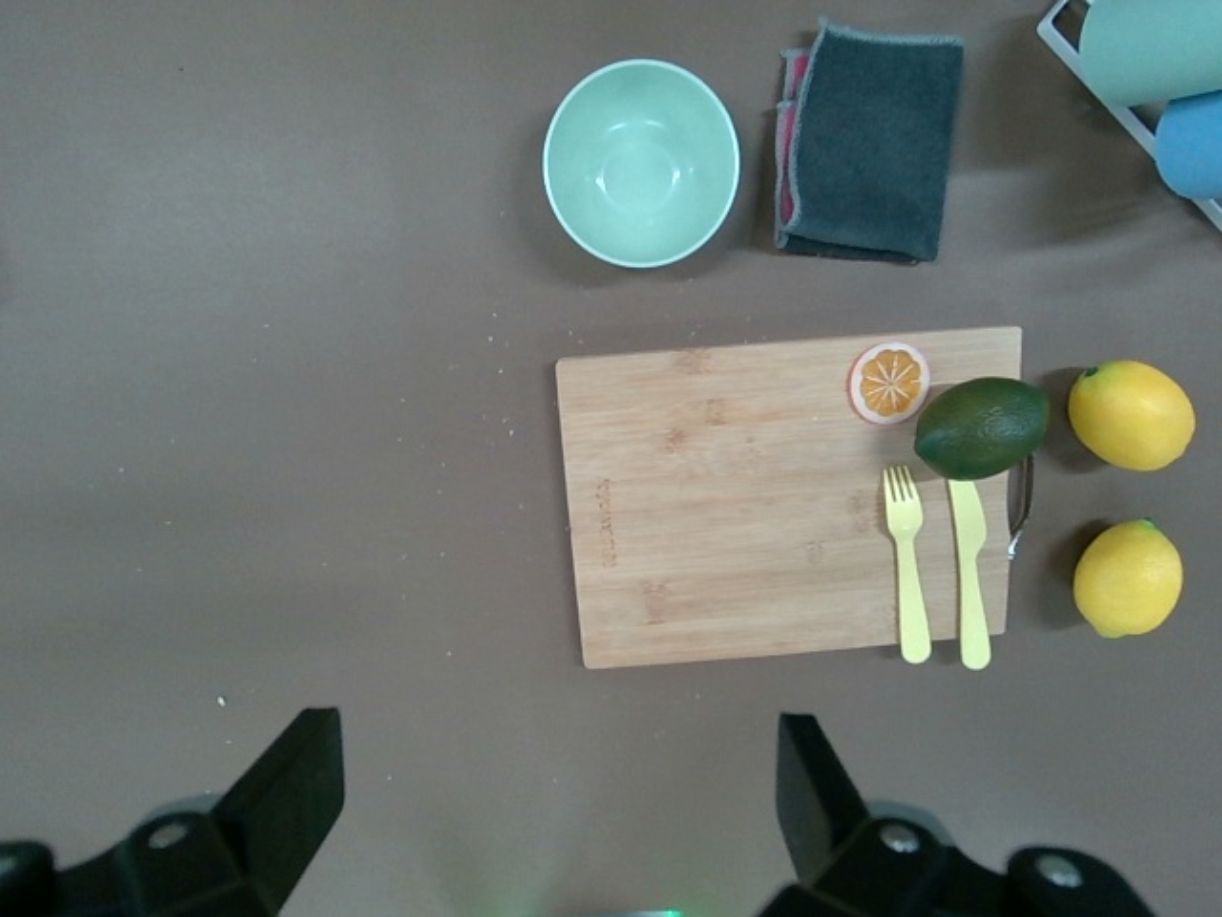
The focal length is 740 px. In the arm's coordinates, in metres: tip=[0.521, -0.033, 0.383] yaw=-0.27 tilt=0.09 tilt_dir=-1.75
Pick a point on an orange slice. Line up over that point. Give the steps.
Orange slice: pixel (888, 381)
Spot straight below the gripper: (590, 437)
Gap right in the picture ≈ 0.210 m
Gap up in the picture ≈ 0.039 m
Picture right, in the arm's axes = (cos(yaw), sin(yaw)) = (cos(-0.27), sin(-0.27)) = (0.964, -0.267)
Picture up, in the arm's axes = (-sin(yaw), cos(yaw)) = (0.267, 0.964)
Move = gap right * picture right + gap up * picture up = 0.210 * (0.964, -0.267) + 0.039 * (0.267, 0.964) = (0.213, -0.018) m
New position = tip + move = (0.521, -0.033) + (0.213, -0.018) = (0.734, -0.051) m
Distance to move = sqrt(0.213^2 + (-0.018)^2) = 0.214 m
Lined up before moving (within 0.02 m)? 0.214 >= 0.02, so no
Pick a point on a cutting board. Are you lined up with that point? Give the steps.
Cutting board: pixel (722, 467)
Spot straight below the gripper: (590, 437)
Gap right in the picture ≈ 0.095 m
Gap up in the picture ≈ -0.024 m
Picture right, in the arm's axes = (cos(yaw), sin(yaw)) = (cos(-0.27), sin(-0.27)) = (0.964, -0.267)
Picture up, in the arm's axes = (-sin(yaw), cos(yaw)) = (0.267, 0.964)
Move = gap right * picture right + gap up * picture up = 0.095 * (0.964, -0.267) + (-0.024) * (0.267, 0.964) = (0.085, -0.049) m
New position = tip + move = (0.521, -0.033) + (0.085, -0.049) = (0.606, -0.082) m
Distance to move = sqrt(0.085^2 + (-0.049)^2) = 0.098 m
Lined up (within 0.02 m)? 0.098 >= 0.02, so no
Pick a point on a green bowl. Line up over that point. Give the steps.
Green bowl: pixel (642, 144)
Spot straight below the gripper: (590, 437)
Gap right in the picture ≈ 0.037 m
Gap up in the picture ≈ 0.196 m
Picture right, in the arm's axes = (cos(yaw), sin(yaw)) = (cos(-0.27), sin(-0.27)) = (0.964, -0.267)
Picture up, in the arm's axes = (-sin(yaw), cos(yaw)) = (0.267, 0.964)
Move = gap right * picture right + gap up * picture up = 0.037 * (0.964, -0.267) + 0.196 * (0.267, 0.964) = (0.088, 0.179) m
New position = tip + move = (0.521, -0.033) + (0.088, 0.179) = (0.609, 0.146) m
Distance to move = sqrt(0.088^2 + 0.179^2) = 0.199 m
Lined up before moving (within 0.02 m)? 0.199 >= 0.02, so no
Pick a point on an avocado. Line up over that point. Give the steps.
Avocado: pixel (986, 421)
Spot straight below the gripper: (590, 437)
Gap right in the picture ≈ 0.255 m
Gap up in the picture ≈ 0.018 m
Picture right, in the arm's axes = (cos(yaw), sin(yaw)) = (cos(-0.27), sin(-0.27)) = (0.964, -0.267)
Picture up, in the arm's axes = (-sin(yaw), cos(yaw)) = (0.267, 0.964)
Move = gap right * picture right + gap up * picture up = 0.255 * (0.964, -0.267) + 0.018 * (0.267, 0.964) = (0.251, -0.051) m
New position = tip + move = (0.521, -0.033) + (0.251, -0.051) = (0.772, -0.084) m
Distance to move = sqrt(0.251^2 + (-0.051)^2) = 0.256 m
Lined up before moving (within 0.02 m)? 0.256 >= 0.02, so no
